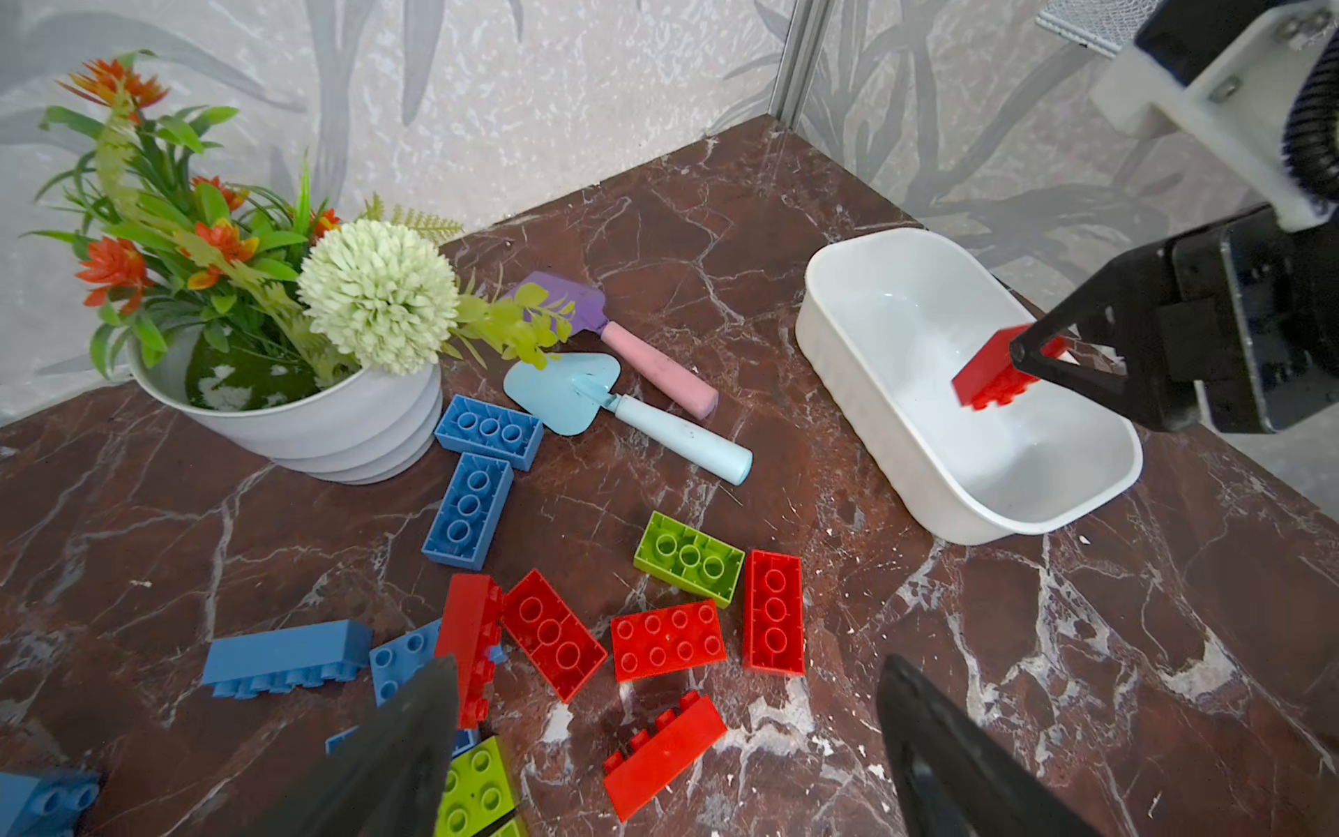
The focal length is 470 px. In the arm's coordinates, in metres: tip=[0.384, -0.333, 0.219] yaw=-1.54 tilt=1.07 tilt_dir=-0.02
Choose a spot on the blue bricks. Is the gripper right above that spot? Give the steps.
Blue bricks: at (468, 507)
Spot straight below the gripper: (632, 735)
Error right in the image ~ -0.108 m
Error up in the image ~ 0.117 m
Image right, in the arm's axes = (cos(yaw), sin(yaw)) = (cos(-1.54), sin(-1.54)) = (0.031, -1.000)
Image up, in the arm's axes = (-sin(yaw), cos(yaw)) = (1.000, 0.031)
Move = error right * image right + error up * image up = -0.108 * (0.031, -1.000) + 0.117 * (1.000, 0.031) = (0.114, 0.112) m
Target = tip + move = (0.384, -0.333) + (0.114, 0.112) = (0.498, -0.221) m
Distance to move = sqrt(0.114**2 + 0.112**2) = 0.160 m
Lined up (within 0.02 m)? 0.160 >= 0.02, so no
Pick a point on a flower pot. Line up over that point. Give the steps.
Flower pot: at (325, 427)
Spot straight below the gripper: (632, 735)
Error right in the image ~ -0.160 m
Error up in the image ~ 0.121 m
Image right, in the arm's axes = (cos(yaw), sin(yaw)) = (cos(-1.54), sin(-1.54)) = (0.031, -1.000)
Image up, in the arm's axes = (-sin(yaw), cos(yaw)) = (1.000, 0.031)
Move = error right * image right + error up * image up = -0.160 * (0.031, -1.000) + 0.121 * (1.000, 0.031) = (0.116, 0.164) m
Target = tip + move = (0.384, -0.333) + (0.116, 0.164) = (0.500, -0.169) m
Distance to move = sqrt(0.116**2 + 0.164**2) = 0.201 m
Lined up to begin with (within 0.02 m)? 0.201 >= 0.02, so no
